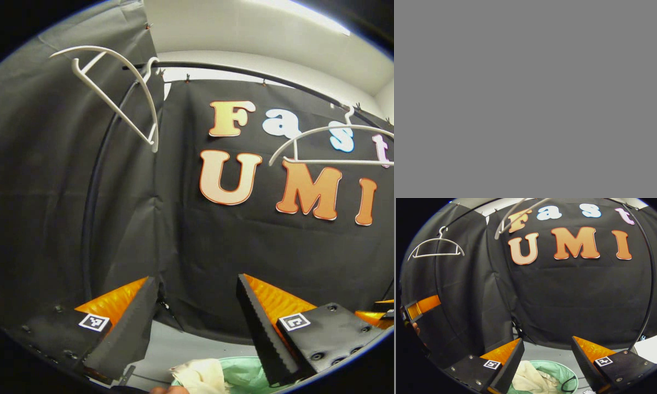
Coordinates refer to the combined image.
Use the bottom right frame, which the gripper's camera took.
The depth of the pale grey floor at <548, 353> is 105.0 cm.
The distance separating point <590, 270> and the pale grey floor at <548, 353> is roughly 115.6 cm.
Seen from the camera, point <477, 273> lies further off than point <612, 238> by about 51.0 cm.
Point <565, 341> sits 103.3 cm from the camera.
